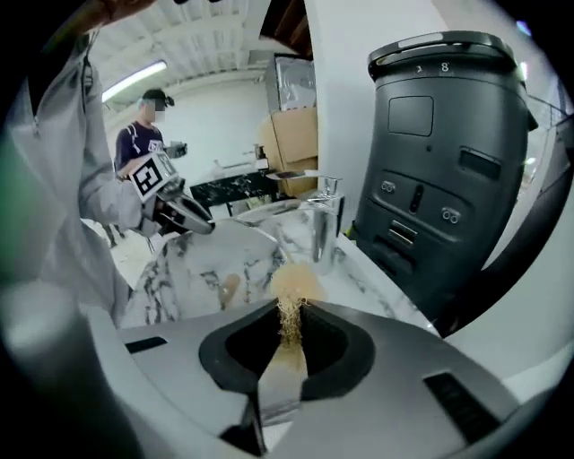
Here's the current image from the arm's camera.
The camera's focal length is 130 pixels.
So how far away from us is the point at [347, 115] in this picture in millimetres?
527
Calculate the distance from the point at [190, 219] to the point at [181, 220]. (Unit: millimetres)
18
Compute the norm of the vector from the point at [239, 197] to the point at [362, 235]. (Unit: millimetres)
724
camera to the point at [261, 271] distance pls
(Unit: millimetres)
427
Is the camera closer to the point at [239, 197] than to the point at [190, 219]? Yes or no?
No.
When you look at this picture and think about how far things are from the camera, which would you say is nearer, the point at [181, 220] or the point at [362, 235]?
point at [181, 220]
